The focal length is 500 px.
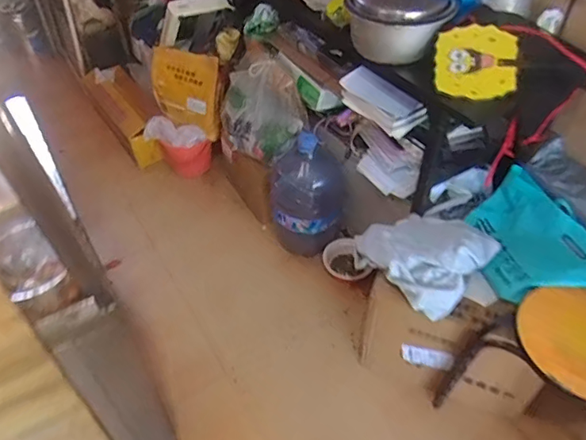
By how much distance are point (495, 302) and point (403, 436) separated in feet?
1.447

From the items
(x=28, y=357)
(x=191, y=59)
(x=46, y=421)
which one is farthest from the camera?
(x=191, y=59)

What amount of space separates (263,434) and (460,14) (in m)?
1.120

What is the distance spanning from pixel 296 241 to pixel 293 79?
577 mm

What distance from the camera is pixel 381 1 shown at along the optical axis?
1.136m

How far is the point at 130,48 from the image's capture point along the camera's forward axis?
2.488m

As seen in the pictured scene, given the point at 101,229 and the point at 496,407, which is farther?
the point at 101,229

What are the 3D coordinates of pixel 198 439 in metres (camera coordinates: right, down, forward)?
(-0.247, 0.572, 1.286)

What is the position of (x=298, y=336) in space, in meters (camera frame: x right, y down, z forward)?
(0.016, 0.350, 1.499)

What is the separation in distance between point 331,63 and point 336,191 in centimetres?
41.2

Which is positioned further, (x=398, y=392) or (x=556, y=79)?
(x=398, y=392)

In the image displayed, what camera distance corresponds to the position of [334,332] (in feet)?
5.000

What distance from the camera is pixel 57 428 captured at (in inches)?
35.69

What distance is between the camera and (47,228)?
650mm

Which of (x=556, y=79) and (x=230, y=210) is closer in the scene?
(x=556, y=79)

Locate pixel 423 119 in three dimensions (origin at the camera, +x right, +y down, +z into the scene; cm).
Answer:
(32.3, -25.0, 125.0)

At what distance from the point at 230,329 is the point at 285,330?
0.552ft

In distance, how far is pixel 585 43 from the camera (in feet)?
3.646

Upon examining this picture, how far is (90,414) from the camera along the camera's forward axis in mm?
923

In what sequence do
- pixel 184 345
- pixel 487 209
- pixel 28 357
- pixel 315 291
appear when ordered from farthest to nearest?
pixel 315 291, pixel 184 345, pixel 487 209, pixel 28 357

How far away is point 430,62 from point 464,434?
0.947 m

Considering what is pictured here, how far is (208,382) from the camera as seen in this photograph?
1.374 meters

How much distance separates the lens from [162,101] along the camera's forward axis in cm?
191.6
